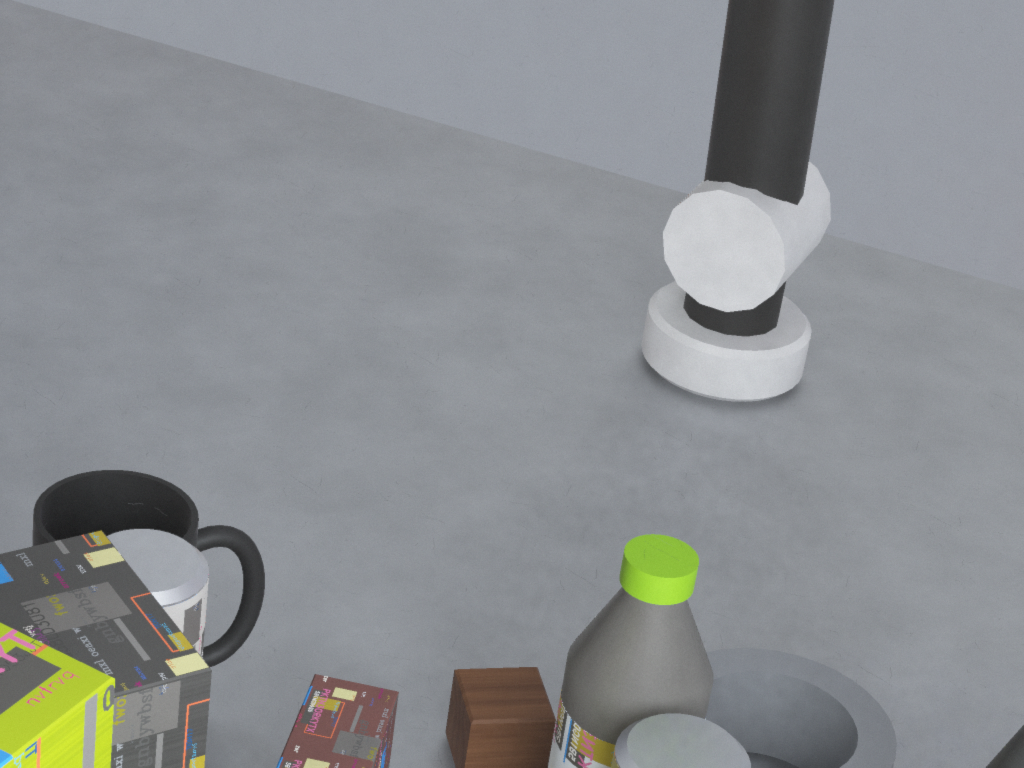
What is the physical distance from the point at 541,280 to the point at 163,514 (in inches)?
19.58

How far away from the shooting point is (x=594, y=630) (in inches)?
38.23

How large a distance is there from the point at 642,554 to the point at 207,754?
25.8 cm

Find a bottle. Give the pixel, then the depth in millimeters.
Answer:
(634, 656), 956 millimeters

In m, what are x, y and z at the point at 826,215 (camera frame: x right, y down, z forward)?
(0.187, -0.100, 1.437)

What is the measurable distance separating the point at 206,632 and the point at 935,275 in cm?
64.1

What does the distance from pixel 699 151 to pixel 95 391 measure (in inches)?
92.93

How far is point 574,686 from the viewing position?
972 millimetres

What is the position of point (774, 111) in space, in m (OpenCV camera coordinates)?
(0.147, -0.153, 1.357)

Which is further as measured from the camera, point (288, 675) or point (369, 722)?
point (288, 675)

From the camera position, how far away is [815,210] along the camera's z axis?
1.417m

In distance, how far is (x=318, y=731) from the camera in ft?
3.447

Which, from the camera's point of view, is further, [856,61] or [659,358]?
[856,61]

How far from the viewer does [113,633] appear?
0.899 m

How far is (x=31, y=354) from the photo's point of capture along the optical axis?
137.8 centimetres

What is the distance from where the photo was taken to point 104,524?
1092mm

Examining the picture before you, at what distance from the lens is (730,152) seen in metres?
1.378
